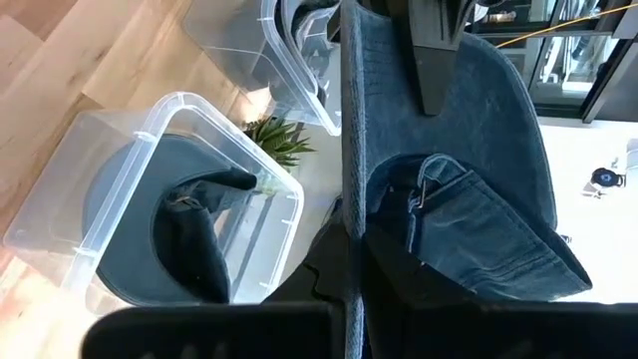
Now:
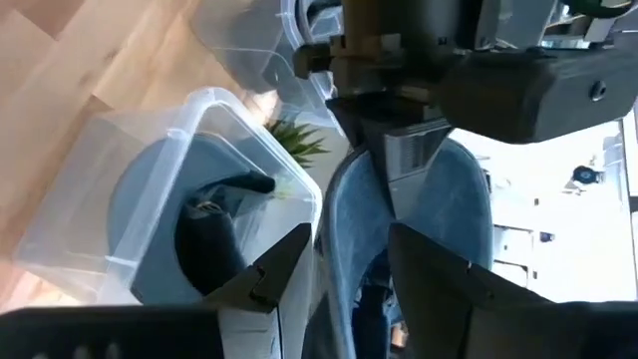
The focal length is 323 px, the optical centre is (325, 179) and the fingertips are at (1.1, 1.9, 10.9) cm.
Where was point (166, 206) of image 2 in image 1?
[132, 203]
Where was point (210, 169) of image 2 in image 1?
[190, 166]
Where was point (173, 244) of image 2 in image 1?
[151, 236]
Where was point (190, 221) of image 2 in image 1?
[169, 215]
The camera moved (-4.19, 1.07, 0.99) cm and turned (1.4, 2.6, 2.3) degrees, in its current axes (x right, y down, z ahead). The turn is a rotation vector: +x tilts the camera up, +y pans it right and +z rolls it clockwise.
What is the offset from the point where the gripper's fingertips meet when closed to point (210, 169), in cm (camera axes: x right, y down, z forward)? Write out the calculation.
Same point in image 1: (190, 166)
Lens distortion: small
With the camera's turn undone = (190, 166) rotated by (-1.4, -2.6, -2.3) degrees = (172, 180)
Shift in x = 172 − 210 = -38 px
Pixels from centre = 172 − 325 = -153 px
Depth = (focal length × move right − pixels from centre × move ahead) ÷ shift = (323 × (-4.19) − (-153) × 0.99) ÷ (-38) = (-1353.37 − (-151.47)) ÷ (-38) = -1201.9 ÷ (-38) = 31.6 cm
Right of the camera = (x − centre x) × depth ÷ focal length = (210 − 325) × 31.6 ÷ 323 = -11.3 cm
Down from the camera = (y − centre y) × depth ÷ focal length = (169 − 179) × 31.6 ÷ 323 = -1.0 cm
From the fingertips = (right, down, depth) − fingertips = (-11.3, -1.0, 31.6) − (1.1, 1.9, 10.9) = (-12.4, -2.9, 20.7) cm
Between the fingers? no
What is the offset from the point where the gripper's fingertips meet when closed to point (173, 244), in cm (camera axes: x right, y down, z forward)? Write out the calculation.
Same point in image 1: (151, 236)
Lens distortion: small
With the camera's turn undone = (151, 236) rotated by (-1.4, -2.6, -2.3) degrees = (133, 253)
Shift in x = 133 − 173 = -40 px
Pixels from centre = 133 − 325 = -192 px
Depth = (focal length × move right − pixels from centre × move ahead) ÷ shift = (323 × (-4.19) − (-192) × 0.99) ÷ (-40) = (-1353.37 − (-190.08)) ÷ (-40) = -1163.29 ÷ (-40) = 29.1 cm
Right of the camera = (x − centre x) × depth ÷ focal length = (173 − 325) × 29.1 ÷ 323 = -13.7 cm
Down from the camera = (y − centre y) × depth ÷ focal length = (244 − 179) × 29.1 ÷ 323 = 5.9 cm
From the fingertips = (right, down, depth) − fingertips = (-13.7, 5.9, 29.1) − (1.1, 1.9, 10.9) = (-14.8, 4.0, 18.2) cm
Between the fingers? no
